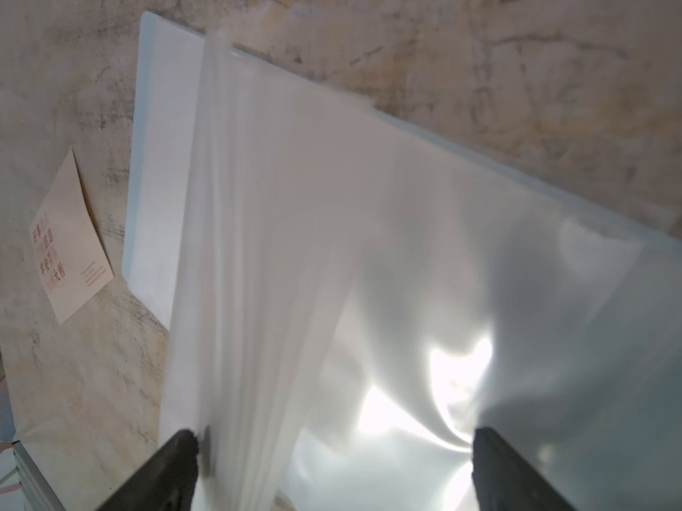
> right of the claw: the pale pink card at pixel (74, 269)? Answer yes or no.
no
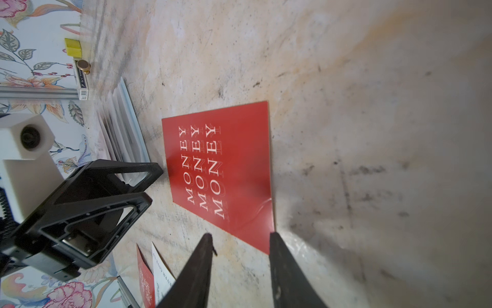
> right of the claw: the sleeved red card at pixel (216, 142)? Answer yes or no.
no
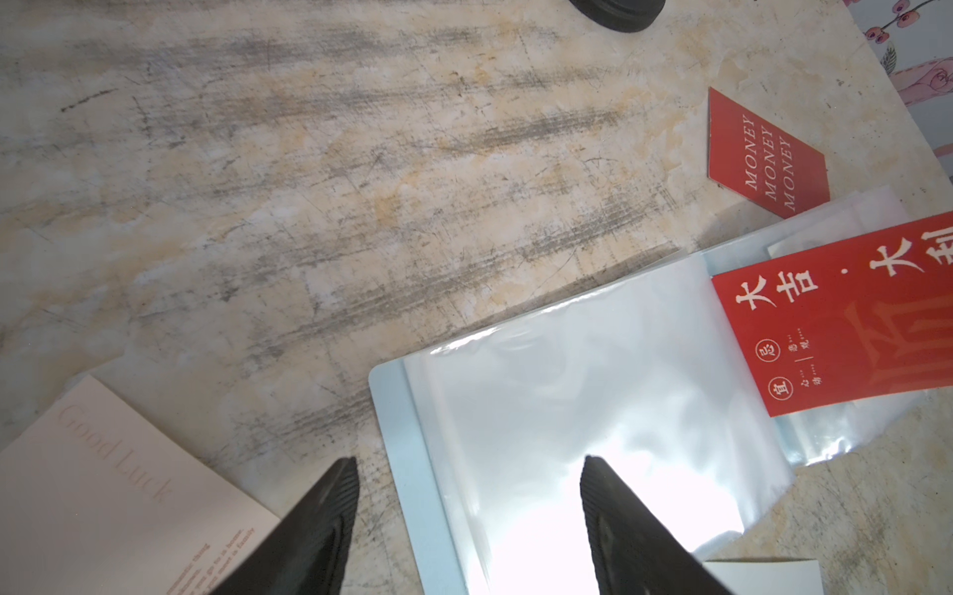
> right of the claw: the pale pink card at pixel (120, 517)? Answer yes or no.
no
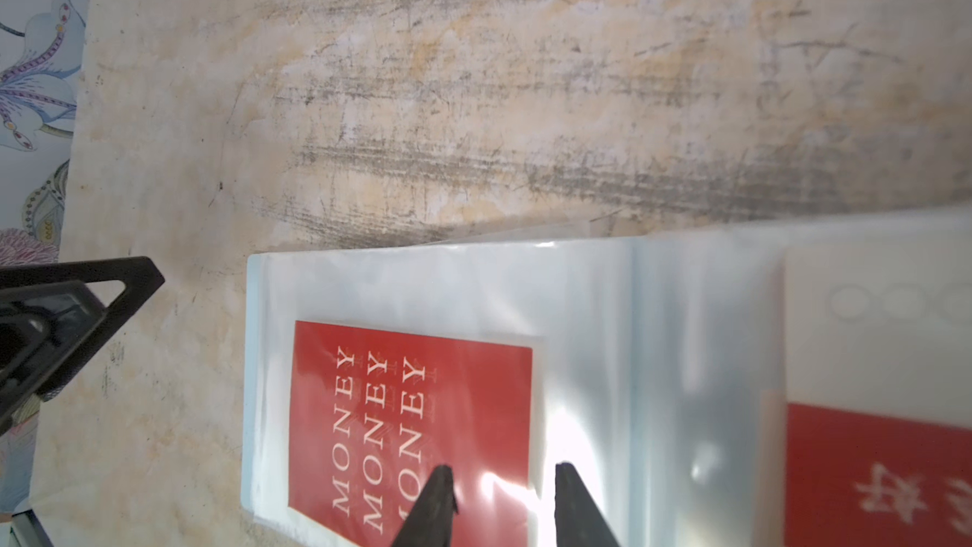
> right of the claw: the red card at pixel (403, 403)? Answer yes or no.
no
